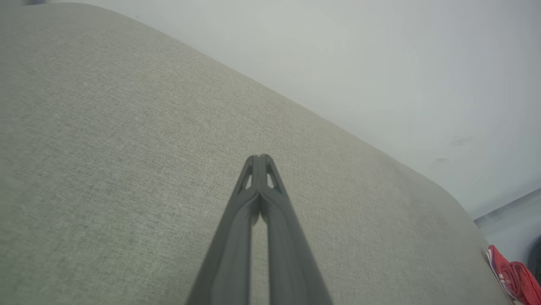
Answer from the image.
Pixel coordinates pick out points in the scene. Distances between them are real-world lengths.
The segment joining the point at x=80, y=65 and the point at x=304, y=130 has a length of 33.0 centimeters.
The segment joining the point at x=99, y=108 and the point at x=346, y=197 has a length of 32.3 centimeters.
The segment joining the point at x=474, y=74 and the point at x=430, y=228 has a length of 52.6 centimeters.
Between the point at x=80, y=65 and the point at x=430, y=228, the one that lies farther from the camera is the point at x=430, y=228.
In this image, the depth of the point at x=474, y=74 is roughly 58.5 centimeters.
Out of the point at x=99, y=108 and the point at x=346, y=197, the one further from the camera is the point at x=346, y=197.
